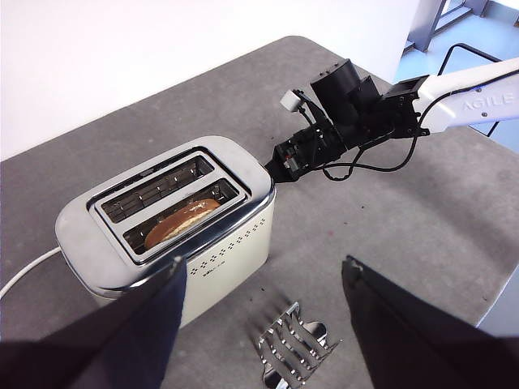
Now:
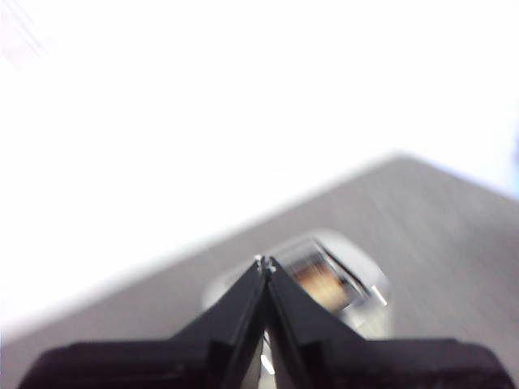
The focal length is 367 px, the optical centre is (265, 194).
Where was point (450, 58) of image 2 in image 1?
out of view
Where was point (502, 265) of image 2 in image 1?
[383, 161]
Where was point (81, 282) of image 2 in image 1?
out of view
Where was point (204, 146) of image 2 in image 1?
[47, 11]
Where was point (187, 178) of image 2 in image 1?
[27, 57]
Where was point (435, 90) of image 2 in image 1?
out of view
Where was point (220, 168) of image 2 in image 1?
[75, 44]
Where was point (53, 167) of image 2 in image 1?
out of view
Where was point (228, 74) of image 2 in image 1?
out of view
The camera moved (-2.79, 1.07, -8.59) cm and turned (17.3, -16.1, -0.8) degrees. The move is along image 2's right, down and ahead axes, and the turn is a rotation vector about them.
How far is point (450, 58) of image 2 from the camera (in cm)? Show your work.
In image 1: out of view, so can't triangulate
Estimated depth ≈ 115.4 cm
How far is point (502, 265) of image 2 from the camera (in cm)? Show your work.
In image 1: (383, 161)
Lens distortion: small
With the camera's turn undone = (383, 161) rotated by (-17.3, 16.1, 0.8) degrees = (516, 280)
Shift in y = 280 − 265 = 15 px
Pixels from centre = 280 − 194 = 86 px
Depth = (focal length × move down − pixels from centre × move ahead) / shift = (367 × 1.07 − 86 × (-8.59)) / 15 = (392.69 − (-738.74)) / 15 = 1131.43 / 15 = 75.4 cm
